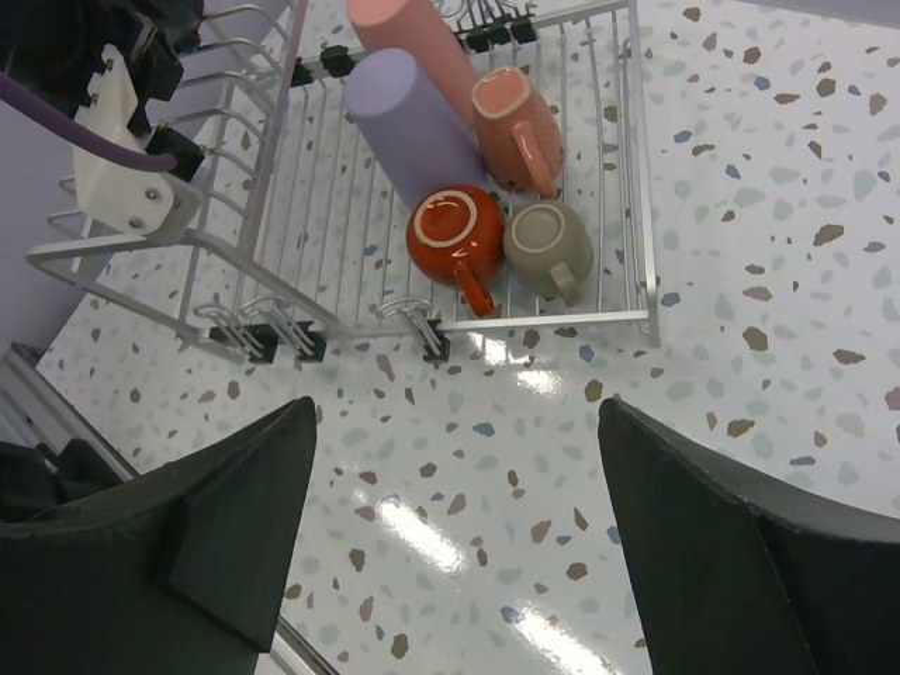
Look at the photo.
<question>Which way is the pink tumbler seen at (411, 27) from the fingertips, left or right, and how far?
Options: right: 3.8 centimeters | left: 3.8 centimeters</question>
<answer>left: 3.8 centimeters</answer>
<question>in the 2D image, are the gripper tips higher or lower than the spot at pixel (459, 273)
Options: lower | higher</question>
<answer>lower</answer>
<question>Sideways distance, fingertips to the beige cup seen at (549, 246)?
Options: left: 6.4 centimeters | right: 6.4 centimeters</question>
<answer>right: 6.4 centimeters</answer>
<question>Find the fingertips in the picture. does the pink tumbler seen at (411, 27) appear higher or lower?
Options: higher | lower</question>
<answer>higher</answer>
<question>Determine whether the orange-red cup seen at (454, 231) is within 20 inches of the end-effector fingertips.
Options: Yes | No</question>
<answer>Yes</answer>
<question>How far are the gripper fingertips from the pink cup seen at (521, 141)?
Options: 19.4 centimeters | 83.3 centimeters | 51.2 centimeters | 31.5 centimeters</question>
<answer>31.5 centimeters</answer>
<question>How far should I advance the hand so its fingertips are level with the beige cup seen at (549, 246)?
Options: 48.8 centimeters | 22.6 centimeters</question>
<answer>22.6 centimeters</answer>
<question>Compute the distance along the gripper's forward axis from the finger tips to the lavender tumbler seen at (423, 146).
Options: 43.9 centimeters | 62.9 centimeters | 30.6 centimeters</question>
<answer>30.6 centimeters</answer>
